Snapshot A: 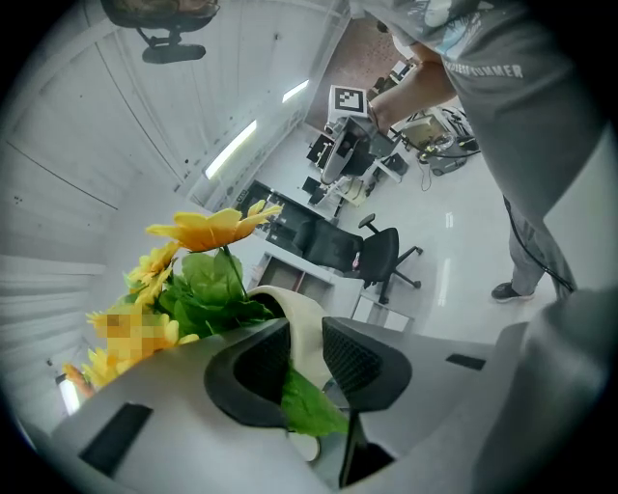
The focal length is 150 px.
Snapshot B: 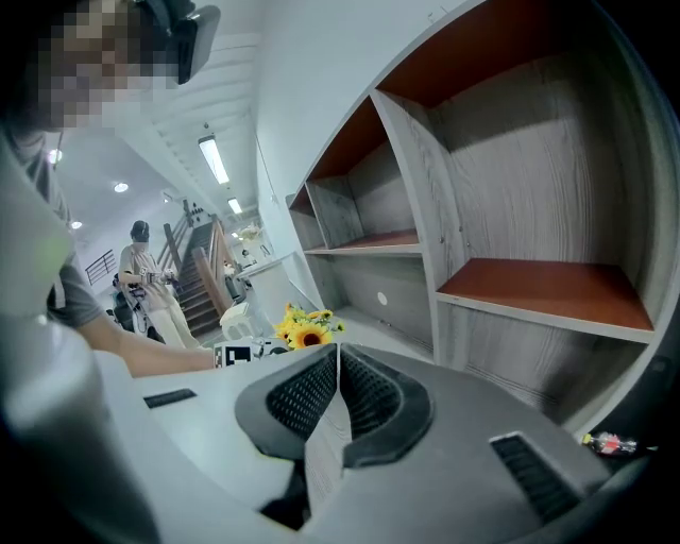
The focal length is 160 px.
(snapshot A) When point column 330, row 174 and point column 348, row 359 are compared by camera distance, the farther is point column 330, row 174.
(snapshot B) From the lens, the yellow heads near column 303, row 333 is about 35 centimeters away.
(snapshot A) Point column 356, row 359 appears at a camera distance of 6 centimeters.
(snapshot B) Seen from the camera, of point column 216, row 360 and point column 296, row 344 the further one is point column 296, row 344.
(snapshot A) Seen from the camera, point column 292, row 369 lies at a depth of 8 centimeters.
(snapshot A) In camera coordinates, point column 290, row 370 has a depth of 8 centimeters.
